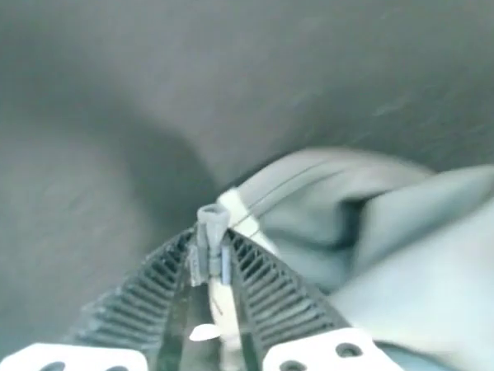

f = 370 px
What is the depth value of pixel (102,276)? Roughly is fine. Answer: 190 millimetres
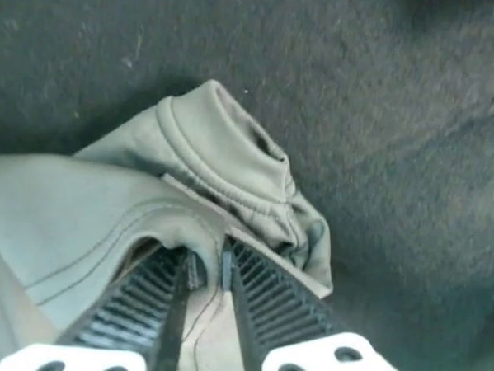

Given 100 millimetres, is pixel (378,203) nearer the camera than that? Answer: no
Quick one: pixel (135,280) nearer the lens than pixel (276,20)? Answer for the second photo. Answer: yes
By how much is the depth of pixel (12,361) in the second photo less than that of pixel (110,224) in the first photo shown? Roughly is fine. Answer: 112 millimetres
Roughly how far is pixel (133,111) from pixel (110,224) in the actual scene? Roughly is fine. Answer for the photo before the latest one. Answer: 57 millimetres
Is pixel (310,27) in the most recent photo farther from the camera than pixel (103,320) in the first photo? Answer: yes
